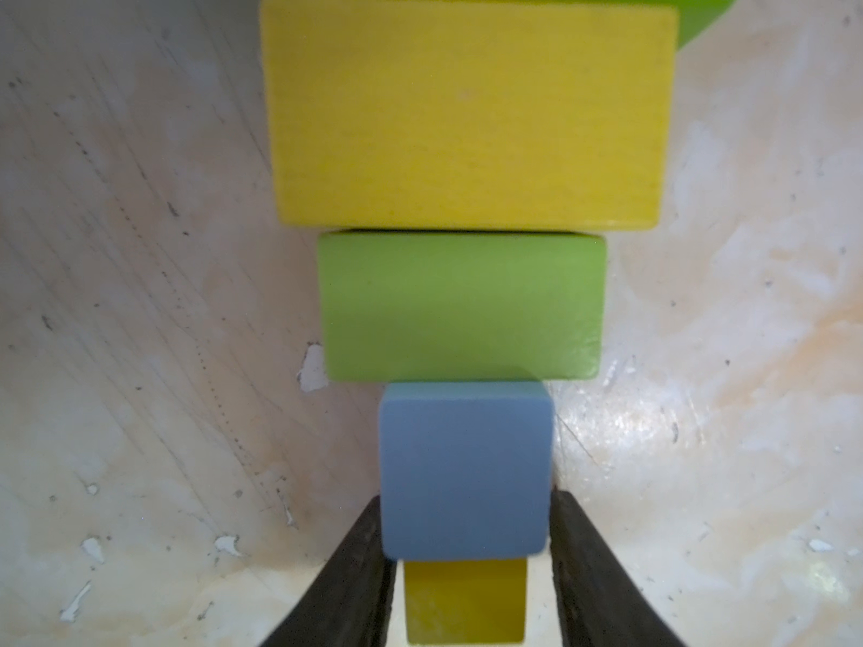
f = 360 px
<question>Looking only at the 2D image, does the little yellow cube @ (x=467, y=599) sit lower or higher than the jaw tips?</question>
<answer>lower</answer>
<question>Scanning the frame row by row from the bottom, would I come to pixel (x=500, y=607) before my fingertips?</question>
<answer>yes</answer>
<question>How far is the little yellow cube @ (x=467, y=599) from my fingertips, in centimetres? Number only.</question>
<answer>2.2</answer>
